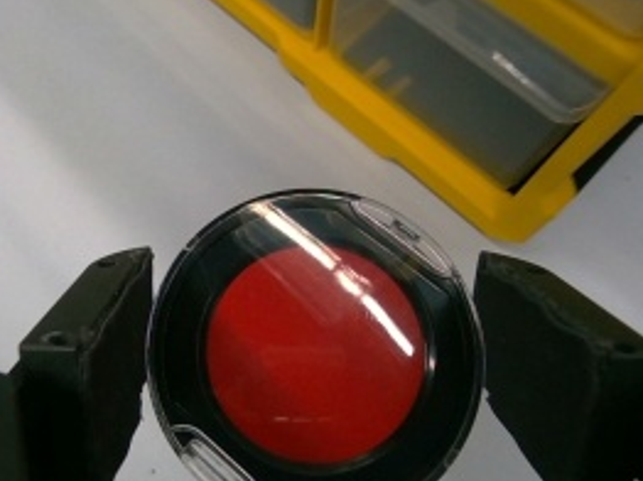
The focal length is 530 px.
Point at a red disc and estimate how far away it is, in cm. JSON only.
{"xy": [315, 344], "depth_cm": 8.0}
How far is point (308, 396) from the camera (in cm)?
7.8
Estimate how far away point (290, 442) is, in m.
0.076
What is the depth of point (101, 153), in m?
0.278
